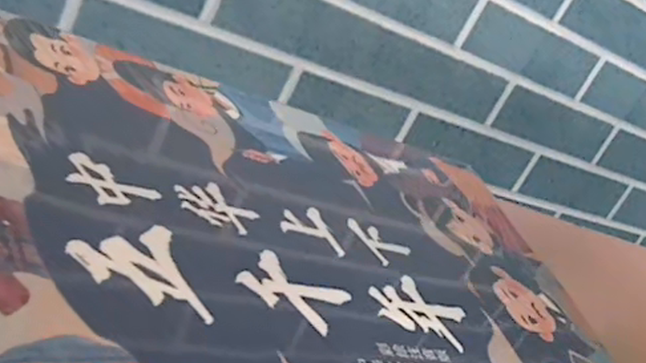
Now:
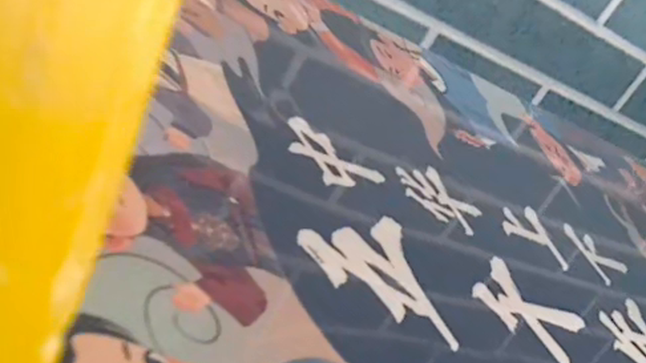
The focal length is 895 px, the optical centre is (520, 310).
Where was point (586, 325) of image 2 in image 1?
[353, 298]
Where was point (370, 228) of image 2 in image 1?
[139, 235]
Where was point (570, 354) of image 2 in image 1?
[331, 321]
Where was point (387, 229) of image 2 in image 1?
[156, 235]
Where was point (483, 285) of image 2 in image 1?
[248, 272]
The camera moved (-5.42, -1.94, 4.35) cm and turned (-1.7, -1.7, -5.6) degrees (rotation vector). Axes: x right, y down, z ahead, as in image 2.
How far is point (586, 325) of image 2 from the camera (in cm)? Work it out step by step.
Match in image 1: (353, 298)
Lens distortion: small
With the camera's turn undone = (353, 298) rotated by (1.7, 1.7, 5.6) degrees = (383, 257)
Parallax in x = 383 - 586 = -203 px
Pixels from centre = 383 - 520 = -137 px
Depth = (focal length × move right - pixels from centre × move ahead) / parallax = (895 × (-5.42) - (-137) × 4.35) / (-203) = (-4850.9 - (-595.95)) / (-203) = -4254.95 / (-203) = 21.0 cm
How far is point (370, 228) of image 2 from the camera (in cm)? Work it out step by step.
Match in image 1: (139, 235)
Lens distortion: small
With the camera's turn undone = (139, 235) rotated by (1.7, 1.7, 5.6) degrees = (179, 174)
Parallax in x = 179 - 370 = -191 px
Pixels from centre = 179 - 520 = -341 px
Depth = (focal length × move right - pixels from centre × move ahead) / parallax = (895 × (-5.42) - (-341) × 4.35) / (-191) = (-4850.9 - (-1483.35)) / (-191) = -3367.55 / (-191) = 17.6 cm
